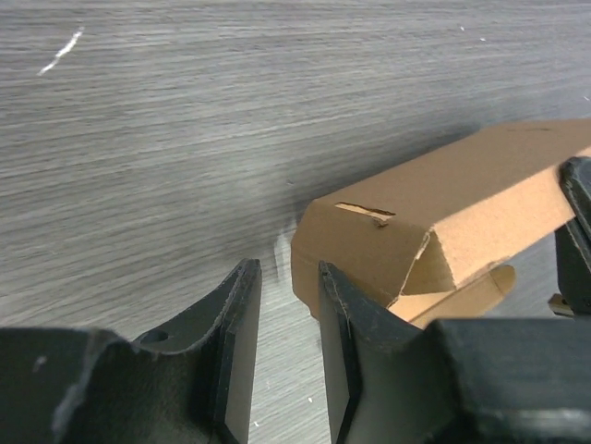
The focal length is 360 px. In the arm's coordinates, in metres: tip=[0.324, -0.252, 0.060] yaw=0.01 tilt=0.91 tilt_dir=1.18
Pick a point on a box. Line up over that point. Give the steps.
Box: pixel (421, 233)
Where the gripper would land: (250, 254)
Gap right in the picture ≈ 0.029 m
Gap up in the picture ≈ 0.017 m
Picture right, in the arm's axes = (cos(yaw), sin(yaw)) = (cos(0.01), sin(0.01)) = (1.000, 0.010)
Picture up, in the arm's axes = (-sin(yaw), cos(yaw)) = (-0.010, 1.000)
Move = gap right × picture right + gap up × picture up = 0.029 × (1.000, 0.010) + 0.017 × (-0.010, 1.000) = (0.029, 0.017) m
Goal = tip + move = (0.324, -0.252) + (0.029, 0.017) = (0.353, -0.235) m
Length of the move = √(0.029² + 0.017²) = 0.034 m
Lined up to begin with (within 0.02 m)? 0.034 ≥ 0.02, so no
